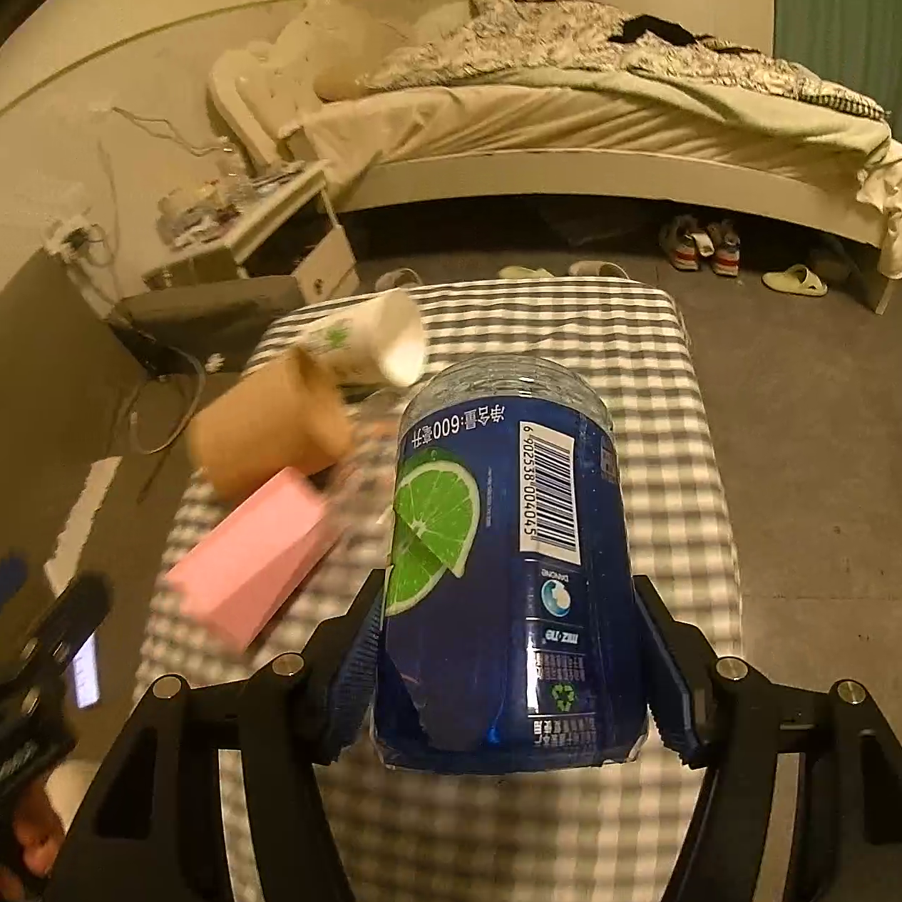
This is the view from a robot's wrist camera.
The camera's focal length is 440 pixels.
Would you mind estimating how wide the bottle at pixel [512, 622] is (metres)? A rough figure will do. ~0.06 metres
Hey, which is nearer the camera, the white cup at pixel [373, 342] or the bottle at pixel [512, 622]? the bottle
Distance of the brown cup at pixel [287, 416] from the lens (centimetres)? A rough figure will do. ~23 centimetres
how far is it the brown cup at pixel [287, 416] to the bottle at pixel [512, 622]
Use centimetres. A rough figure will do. ~20 centimetres
